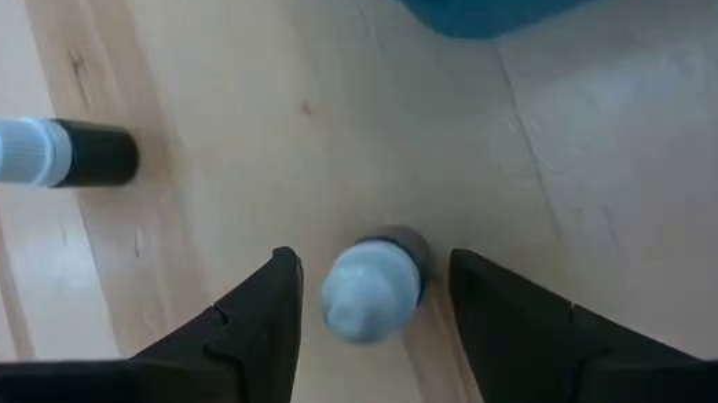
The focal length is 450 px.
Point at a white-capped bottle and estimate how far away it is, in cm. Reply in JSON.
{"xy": [366, 288], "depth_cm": 8.1}
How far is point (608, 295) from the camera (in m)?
0.103
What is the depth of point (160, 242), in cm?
13.8
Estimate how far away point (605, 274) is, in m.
0.103
